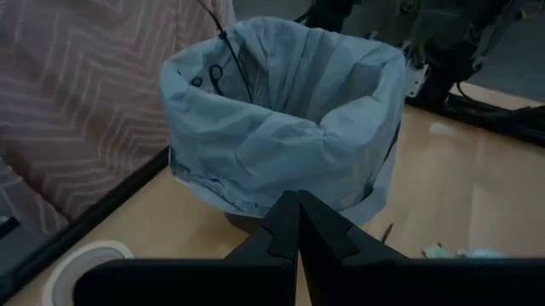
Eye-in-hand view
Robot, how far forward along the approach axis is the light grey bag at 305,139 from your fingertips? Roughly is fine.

9 centimeters

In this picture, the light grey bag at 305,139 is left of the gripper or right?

right

